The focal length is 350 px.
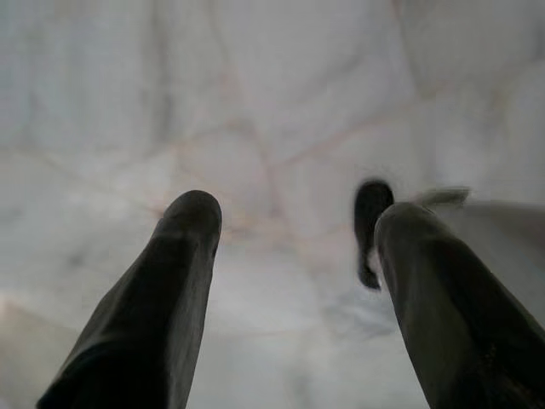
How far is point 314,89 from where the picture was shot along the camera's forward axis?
0.611 m

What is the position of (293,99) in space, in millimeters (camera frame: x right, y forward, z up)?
(33, 616, 184)

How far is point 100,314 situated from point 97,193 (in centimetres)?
70.3

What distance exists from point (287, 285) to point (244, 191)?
193 millimetres

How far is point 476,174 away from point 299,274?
36.0 centimetres

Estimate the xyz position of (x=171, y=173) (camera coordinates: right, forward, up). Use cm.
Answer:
(-19.4, 65.1, 5.6)

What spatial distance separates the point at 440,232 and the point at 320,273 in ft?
1.883

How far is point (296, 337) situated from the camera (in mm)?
658

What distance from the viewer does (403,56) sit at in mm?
593

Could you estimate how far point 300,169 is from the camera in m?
0.628

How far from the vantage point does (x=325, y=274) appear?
0.640 m

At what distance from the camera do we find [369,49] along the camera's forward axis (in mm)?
597

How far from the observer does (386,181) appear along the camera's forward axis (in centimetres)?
61.3

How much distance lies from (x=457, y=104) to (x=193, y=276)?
645mm

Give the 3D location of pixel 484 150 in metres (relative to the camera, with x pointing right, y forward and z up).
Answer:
(0.362, 0.595, 0.091)

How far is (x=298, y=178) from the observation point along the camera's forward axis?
0.630 metres

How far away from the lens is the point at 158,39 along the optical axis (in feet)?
2.073

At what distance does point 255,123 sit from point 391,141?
9.54 inches
